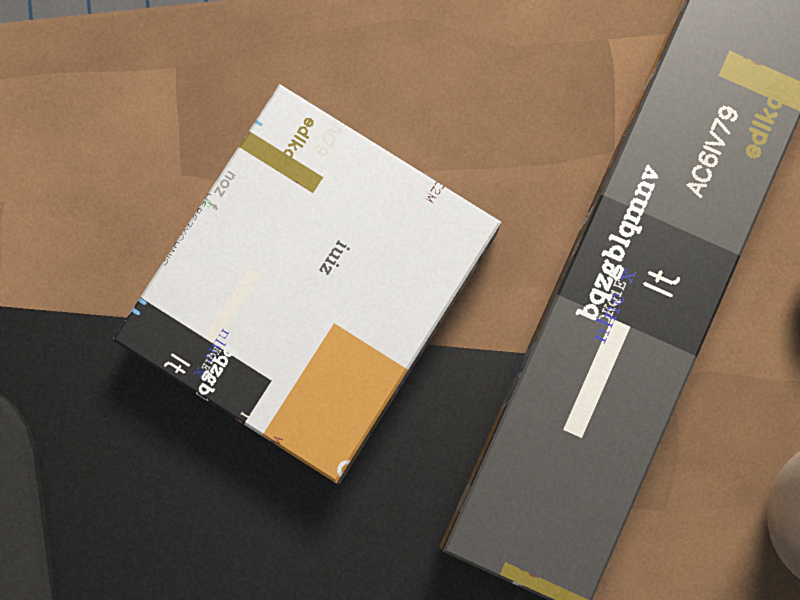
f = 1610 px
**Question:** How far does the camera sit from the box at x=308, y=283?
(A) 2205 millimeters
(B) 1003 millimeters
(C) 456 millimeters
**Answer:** (C)

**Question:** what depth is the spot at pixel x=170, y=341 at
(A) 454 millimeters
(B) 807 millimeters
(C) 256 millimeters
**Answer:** (A)

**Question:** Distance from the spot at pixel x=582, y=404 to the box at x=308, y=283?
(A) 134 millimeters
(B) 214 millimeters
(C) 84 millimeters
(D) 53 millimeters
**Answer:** (C)

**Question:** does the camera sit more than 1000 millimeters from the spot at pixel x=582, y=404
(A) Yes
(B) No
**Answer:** (B)

